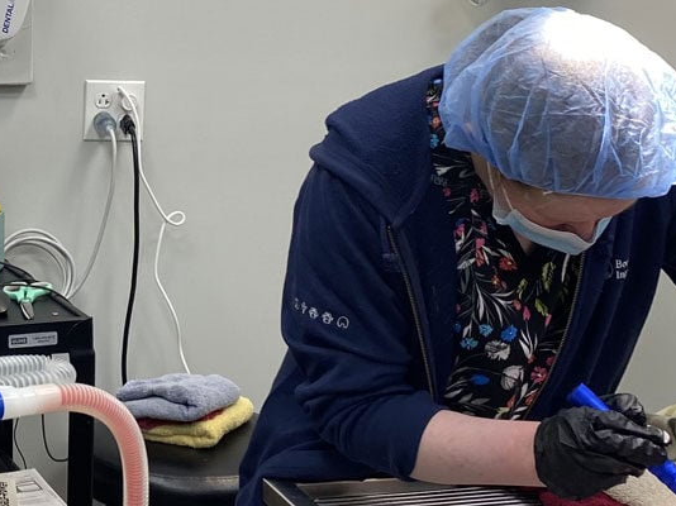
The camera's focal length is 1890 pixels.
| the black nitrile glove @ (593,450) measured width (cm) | 8.8 |
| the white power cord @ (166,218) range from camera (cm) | 322.5 |
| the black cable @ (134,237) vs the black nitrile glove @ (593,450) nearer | black nitrile glove |
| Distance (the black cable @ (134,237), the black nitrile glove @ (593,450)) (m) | 1.331 |
